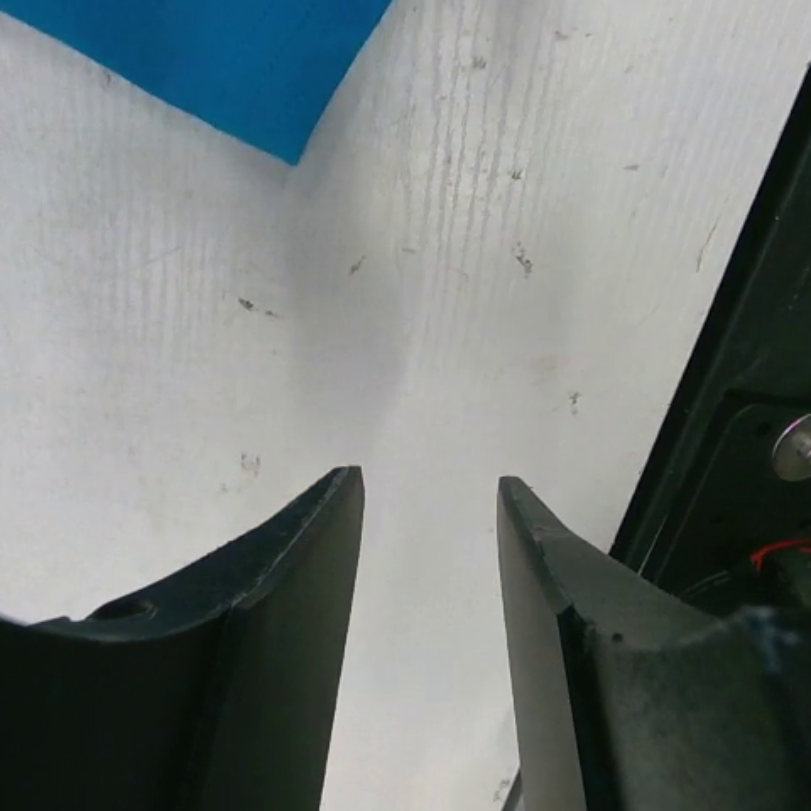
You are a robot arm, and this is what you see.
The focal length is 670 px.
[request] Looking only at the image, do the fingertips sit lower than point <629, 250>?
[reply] Yes.
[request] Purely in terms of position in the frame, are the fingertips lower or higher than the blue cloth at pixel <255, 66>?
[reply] Lower.
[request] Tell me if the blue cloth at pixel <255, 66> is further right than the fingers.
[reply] No.
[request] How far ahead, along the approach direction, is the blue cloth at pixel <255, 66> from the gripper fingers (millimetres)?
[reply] 76 millimetres.
